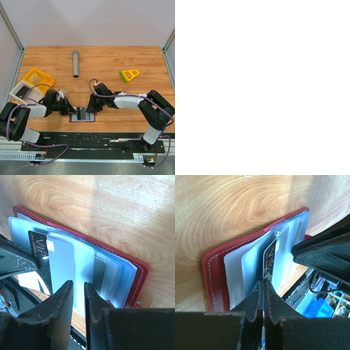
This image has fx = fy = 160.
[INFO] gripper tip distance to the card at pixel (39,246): 5 cm
